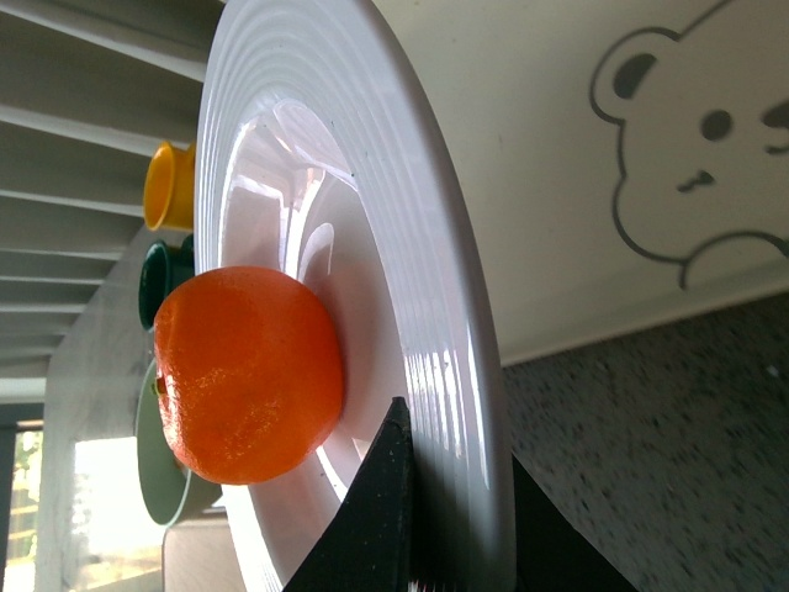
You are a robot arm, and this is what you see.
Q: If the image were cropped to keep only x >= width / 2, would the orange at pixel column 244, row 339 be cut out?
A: Yes.
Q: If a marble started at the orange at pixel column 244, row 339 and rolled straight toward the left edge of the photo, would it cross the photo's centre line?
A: No.
